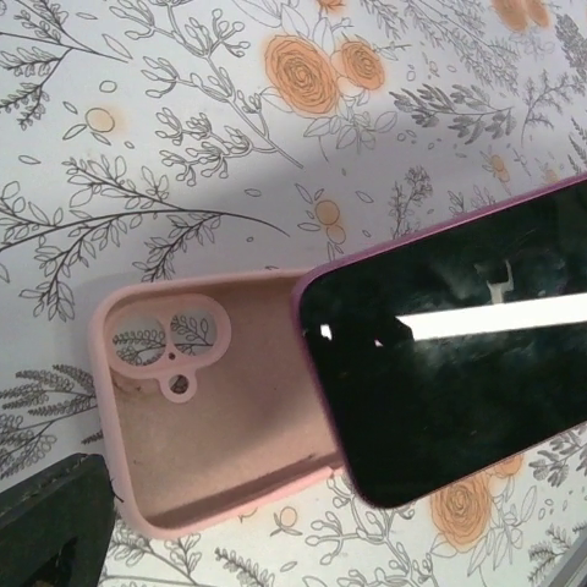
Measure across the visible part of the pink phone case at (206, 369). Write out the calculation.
Physical size ≈ 7.7 cm
Opposite edges: (189, 278), (234, 516)
Size in pixels = √((234 - 189)² + (516 - 278)²) = 242 px
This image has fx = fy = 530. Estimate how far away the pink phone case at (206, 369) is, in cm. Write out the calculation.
Depth = focal length × physical size / size in pixels = 530 × 7.7 / 242 = 16.9 cm
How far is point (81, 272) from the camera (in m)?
0.163
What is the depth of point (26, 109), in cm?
16.4
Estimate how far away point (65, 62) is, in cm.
17.5
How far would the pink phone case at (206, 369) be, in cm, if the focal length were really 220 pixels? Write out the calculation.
Depth = focal length × physical size / size in pixels = 220 × 7.7 / 242 = 7.0 cm
